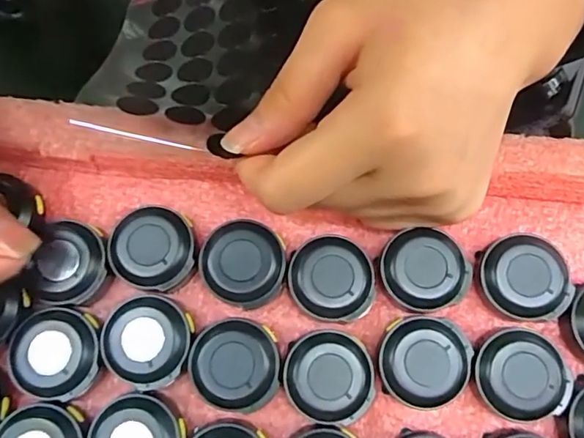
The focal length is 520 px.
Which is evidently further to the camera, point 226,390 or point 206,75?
point 206,75

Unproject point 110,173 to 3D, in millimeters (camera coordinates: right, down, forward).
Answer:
(-68, -17, 196)

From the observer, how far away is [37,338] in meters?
0.171

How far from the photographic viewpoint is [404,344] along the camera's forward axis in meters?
0.169

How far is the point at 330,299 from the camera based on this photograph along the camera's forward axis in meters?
0.175

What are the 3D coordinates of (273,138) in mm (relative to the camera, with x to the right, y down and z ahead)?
(-6, -25, 162)

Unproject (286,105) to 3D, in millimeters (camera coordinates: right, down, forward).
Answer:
(-2, -34, 159)

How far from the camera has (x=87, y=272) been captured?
7.00 inches

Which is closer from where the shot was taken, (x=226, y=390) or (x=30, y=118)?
(x=226, y=390)

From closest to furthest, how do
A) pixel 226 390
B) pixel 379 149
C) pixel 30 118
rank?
pixel 379 149, pixel 226 390, pixel 30 118

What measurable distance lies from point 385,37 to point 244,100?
60mm

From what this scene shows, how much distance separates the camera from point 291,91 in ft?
0.519

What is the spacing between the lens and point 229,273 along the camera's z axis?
0.577 feet

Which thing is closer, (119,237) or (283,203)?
(283,203)

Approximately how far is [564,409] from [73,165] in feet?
0.619

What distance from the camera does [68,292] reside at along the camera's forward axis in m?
0.177

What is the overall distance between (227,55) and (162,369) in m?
0.116

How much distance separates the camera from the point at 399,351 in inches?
6.66

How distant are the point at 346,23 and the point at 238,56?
59 mm

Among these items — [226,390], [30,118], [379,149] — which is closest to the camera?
[379,149]

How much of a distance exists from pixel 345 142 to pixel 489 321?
0.091 metres

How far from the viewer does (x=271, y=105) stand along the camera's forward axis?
16.2 cm
